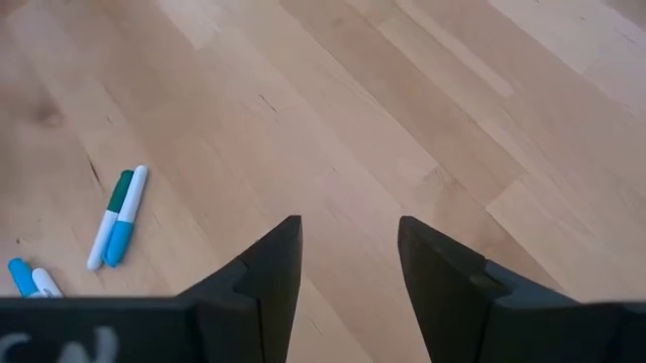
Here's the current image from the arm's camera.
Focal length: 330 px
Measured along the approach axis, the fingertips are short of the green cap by 0.166m.
